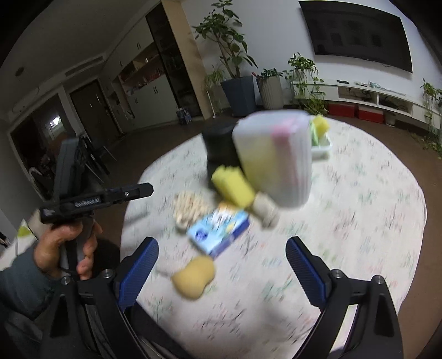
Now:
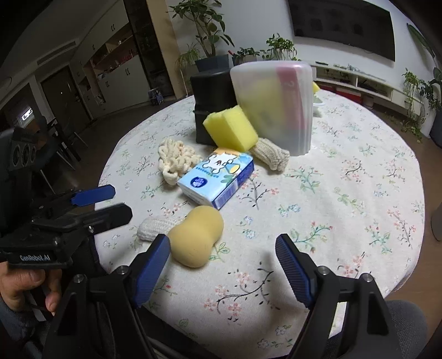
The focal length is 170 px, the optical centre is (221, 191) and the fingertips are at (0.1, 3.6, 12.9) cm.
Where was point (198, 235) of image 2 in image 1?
[194, 278]
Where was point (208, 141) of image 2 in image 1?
[217, 191]
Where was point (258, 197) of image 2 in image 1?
[248, 250]
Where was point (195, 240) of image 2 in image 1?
[192, 281]
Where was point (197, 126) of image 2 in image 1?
[208, 176]
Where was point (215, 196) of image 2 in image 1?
[212, 248]
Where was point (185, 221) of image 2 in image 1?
[187, 267]
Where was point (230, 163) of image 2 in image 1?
[228, 221]
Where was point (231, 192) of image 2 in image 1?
[227, 244]
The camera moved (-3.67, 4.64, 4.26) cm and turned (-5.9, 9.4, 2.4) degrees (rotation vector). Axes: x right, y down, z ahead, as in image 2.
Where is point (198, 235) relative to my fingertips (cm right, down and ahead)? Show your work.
In image 1: (194, 278)
Lens distortion: too large to triangulate
Estimated depth ≈ 12.6 cm
Right of the camera = (x - centre x) * depth / focal length = (198 - 221) * 12.6 / 170 = -1.7 cm
Down from the camera = (y - centre y) * depth / focal length = (235 - 191) * 12.6 / 170 = 3.3 cm
Offset = (right, down, depth) - fingertips = (-1.7, 3.3, 12.6) - (0.1, 3.6, 12.9) = (-1.8, -0.3, -0.3) cm
Between the fingers? yes
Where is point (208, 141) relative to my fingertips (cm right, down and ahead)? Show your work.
In image 1: (217, 191)
Lens distortion: small
With the camera's turn undone = (217, 191) rotated by (5.9, -9.4, -2.4) degrees = (188, 174)
Shift in y = 174 - 141 = 33 px
Pixels from centre = 174 - 191 = -17 px
Depth = (focal length * move down - pixels from centre * move ahead) / shift = (170 * 4.64 - (-17) * 4.26) / 33 = (788.8 - (-72.42)) / 33 = 861.22 / 33 = 26.1 cm
Right of the camera ≈ -2.0 cm
Down from the camera ≈ -8.0 cm
Offset = (right, down, depth) - fingertips = (-2.0, -8.0, 26.1) - (0.1, 3.6, 12.9) = (-2.1, -11.6, 13.2) cm
Between the fingers? no
